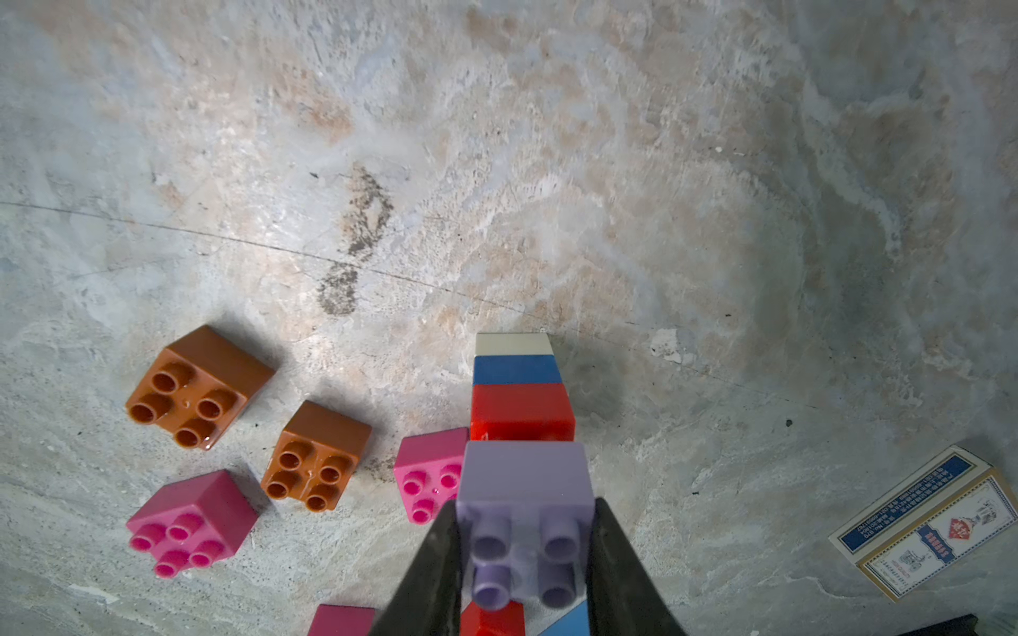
1. If pixel rows were numbered from the bottom of the photo upward, which of the pink brick at (192, 524) or the blue brick at (496, 369) would sit on a lower-numbered row?
The pink brick
2. Would the blue brick at (496, 369) need a longer hook than the lilac lego brick at (525, 504) to pull it in to the camera?
Yes
3. Towing the pink brick at (192, 524) and the lilac lego brick at (525, 504) away from the lens together, is the pink brick at (192, 524) the trailing one?
No
4. If this picture were projected onto a translucent screen, which side would the pink brick at (192, 524) be on for someone watching from behind it: right or left?
Right
5. If the pink brick at (192, 524) swapped spots with whatever lies at the centre of the frame, would the pink brick at (192, 524) head right or left?
Right
